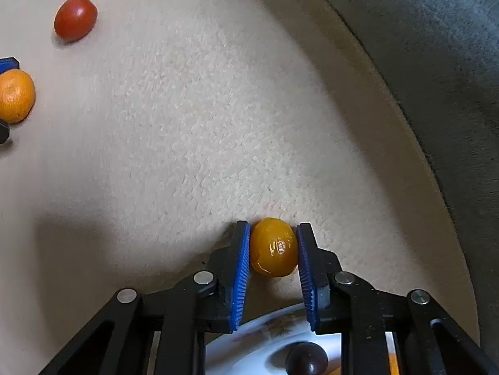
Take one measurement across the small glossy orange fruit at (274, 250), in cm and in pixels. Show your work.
Real size ≈ 2.8 cm
Edge pixels: (274, 217), (274, 277)
Apparent size = 277 - 217 = 60 px
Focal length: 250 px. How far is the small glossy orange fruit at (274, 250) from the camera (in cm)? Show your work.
Distance = focal length * real size / apparent size = 250 * 2.8 / 60 = 11.7 cm
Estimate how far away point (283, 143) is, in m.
0.135
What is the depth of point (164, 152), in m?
0.125
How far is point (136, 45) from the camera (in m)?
0.129
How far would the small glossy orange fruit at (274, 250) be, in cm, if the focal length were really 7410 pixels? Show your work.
Distance = focal length * real size / apparent size = 7410 * 2.8 / 60 = 345.8 cm
